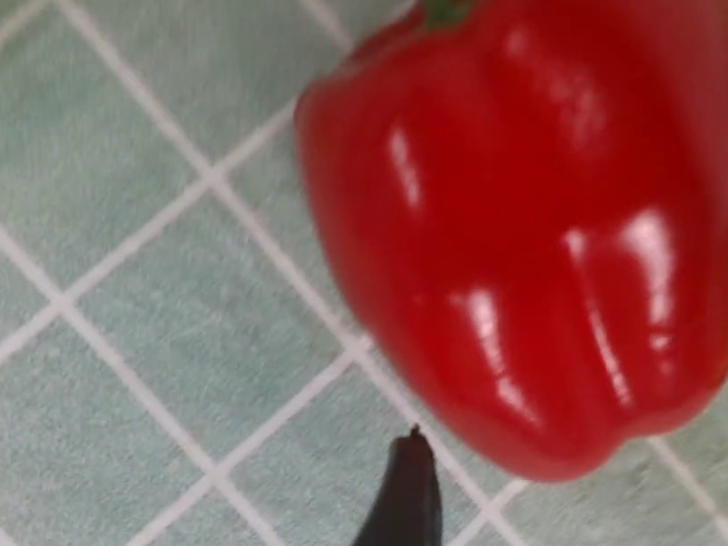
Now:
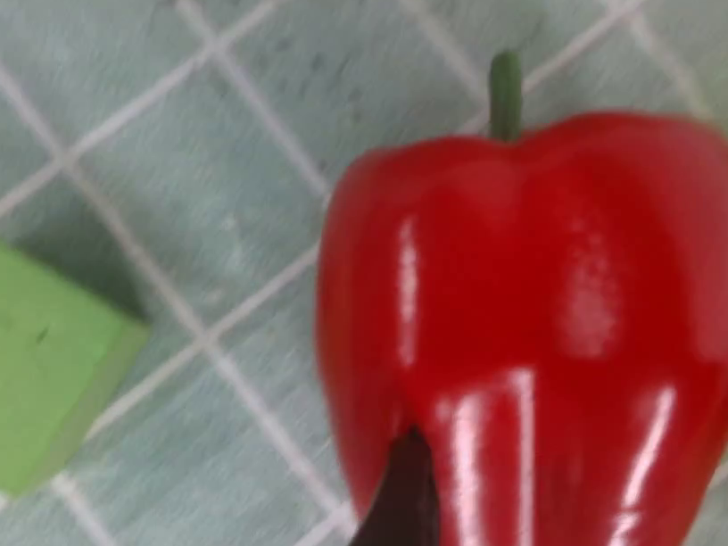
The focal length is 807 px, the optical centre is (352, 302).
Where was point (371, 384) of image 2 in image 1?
moved
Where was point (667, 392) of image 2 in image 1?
moved
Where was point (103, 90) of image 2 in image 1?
out of view
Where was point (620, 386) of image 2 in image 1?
moved
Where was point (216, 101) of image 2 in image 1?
out of view
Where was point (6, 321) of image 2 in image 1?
out of view
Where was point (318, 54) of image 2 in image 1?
out of view
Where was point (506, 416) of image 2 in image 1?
moved
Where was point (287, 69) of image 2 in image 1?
out of view
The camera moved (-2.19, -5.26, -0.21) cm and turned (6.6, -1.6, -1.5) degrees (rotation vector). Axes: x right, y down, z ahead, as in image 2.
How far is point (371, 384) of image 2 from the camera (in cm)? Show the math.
Same point in image 1: it moved, so can't triangulate
Depth ≈ 12.8 cm
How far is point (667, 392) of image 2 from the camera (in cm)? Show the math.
Same point in image 1: it moved, so can't triangulate
Depth ≈ 12.3 cm
